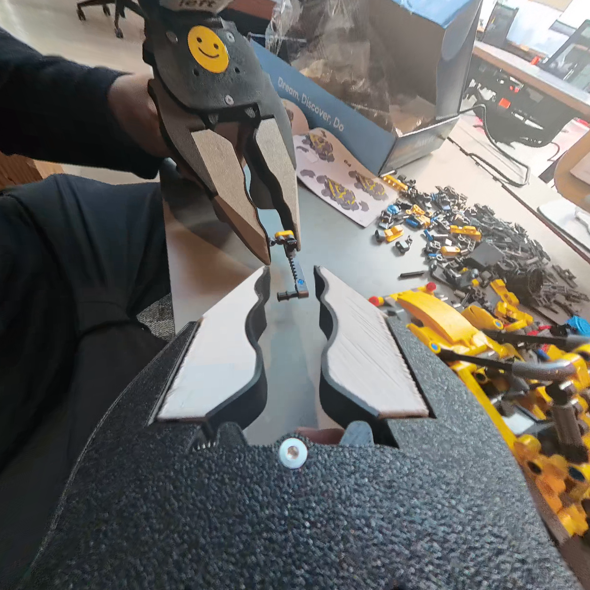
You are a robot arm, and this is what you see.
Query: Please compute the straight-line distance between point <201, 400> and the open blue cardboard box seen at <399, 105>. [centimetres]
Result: roughly 48.0 cm
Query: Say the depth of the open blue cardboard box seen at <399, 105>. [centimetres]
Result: roughly 37.7 cm
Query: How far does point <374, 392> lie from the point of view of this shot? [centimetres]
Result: roughly 6.9 cm
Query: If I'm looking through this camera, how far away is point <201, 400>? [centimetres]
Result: roughly 6.6 cm
